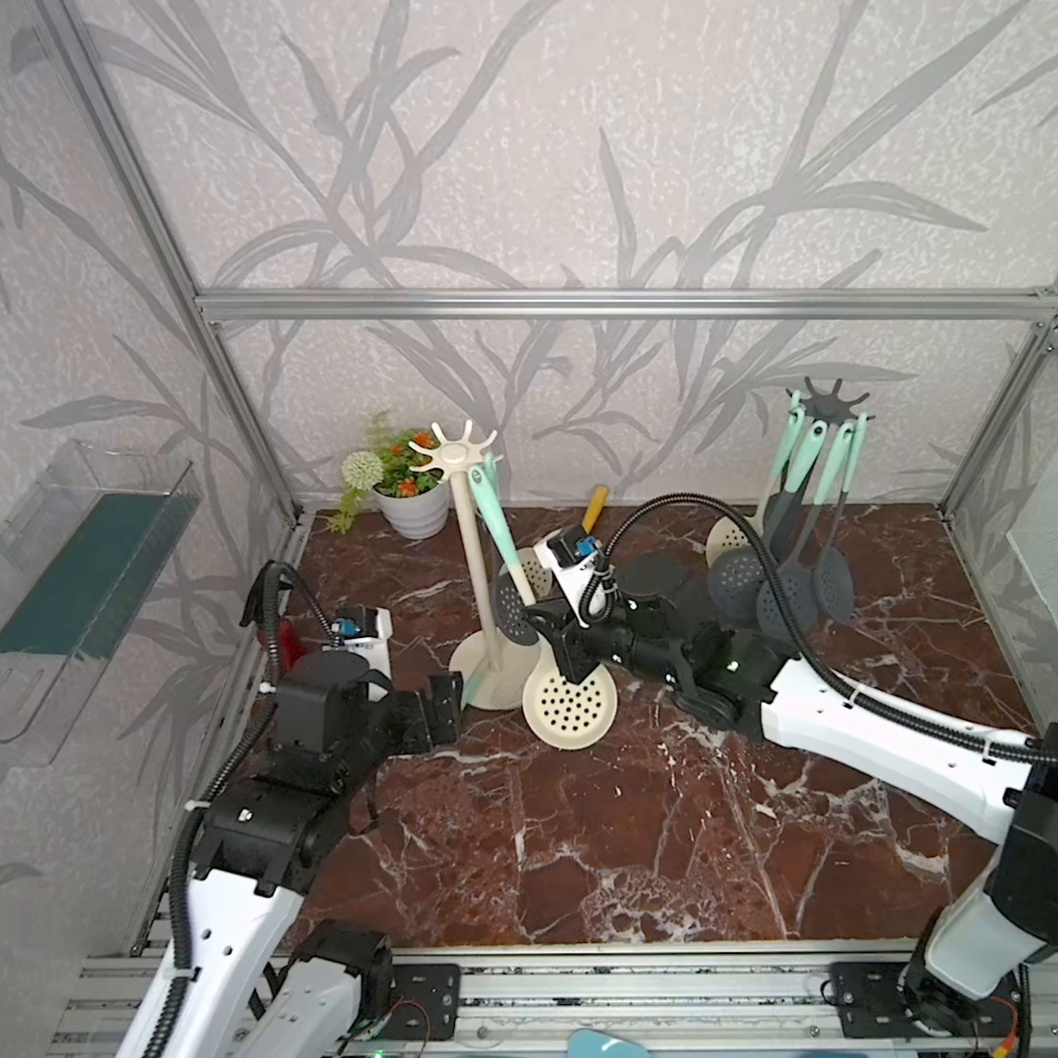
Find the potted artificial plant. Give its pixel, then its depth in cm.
(411, 503), 109.0 cm
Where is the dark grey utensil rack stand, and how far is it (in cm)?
(841, 409), 77.5 cm
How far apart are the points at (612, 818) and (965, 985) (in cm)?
40.7
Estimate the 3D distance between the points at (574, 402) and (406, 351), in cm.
26.6
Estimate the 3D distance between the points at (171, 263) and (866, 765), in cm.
99.2
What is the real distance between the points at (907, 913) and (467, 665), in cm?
64.3
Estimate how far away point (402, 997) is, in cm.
74.6
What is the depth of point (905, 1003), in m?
0.735
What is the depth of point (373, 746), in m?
0.596
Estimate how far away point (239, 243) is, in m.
0.907
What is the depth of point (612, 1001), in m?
0.762
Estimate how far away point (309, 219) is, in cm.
89.0
